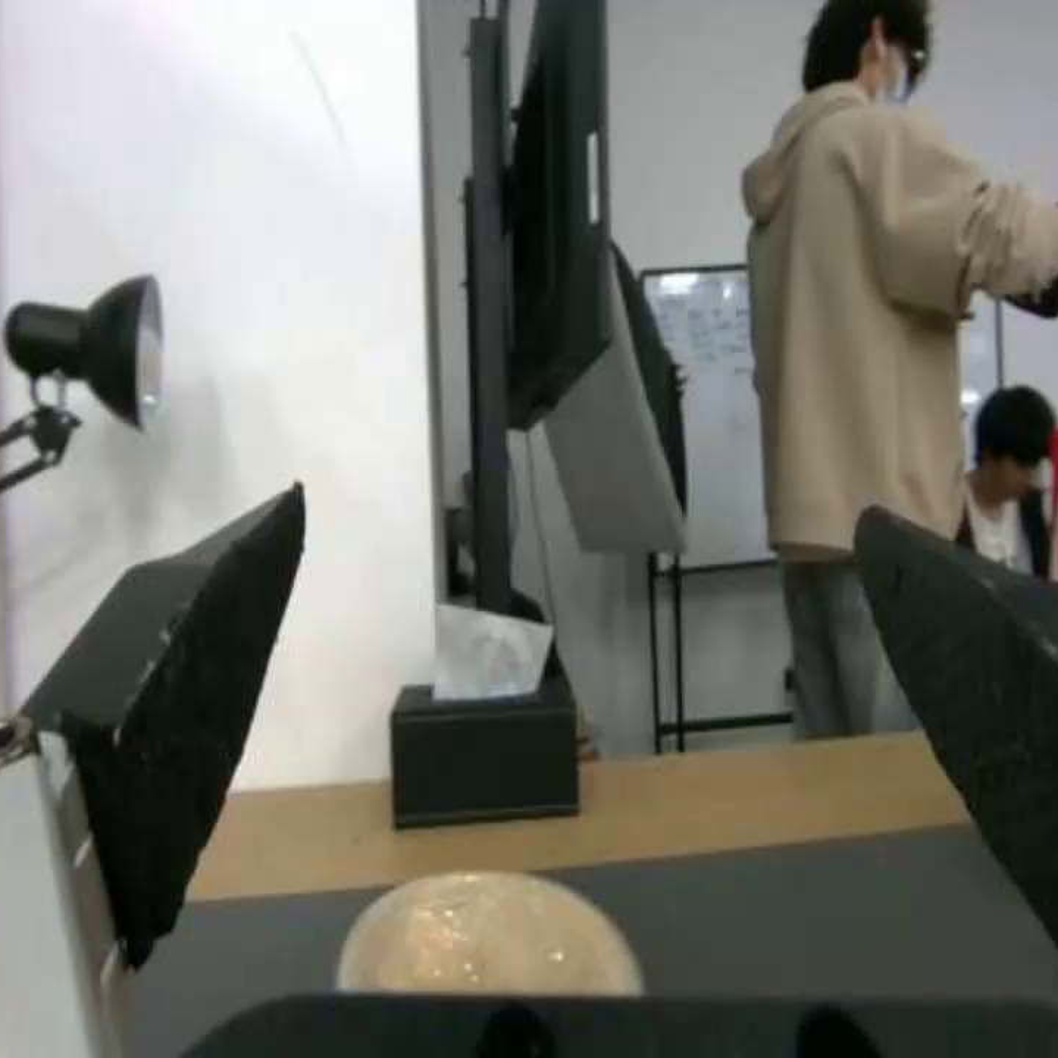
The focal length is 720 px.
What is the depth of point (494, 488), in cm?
105.6
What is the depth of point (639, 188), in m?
3.205
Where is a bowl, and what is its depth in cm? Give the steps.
Pixel: (491, 932)
Edges: (349, 931), (624, 934)
Apparent size = √((624 - 349)² + (934 - 931)²) = 275 px
True size ≈ 15.4 cm
Depth = focal length · true size / apparent size = 720 · 15.4 / 275 = 40.3 cm
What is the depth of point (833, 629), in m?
1.406
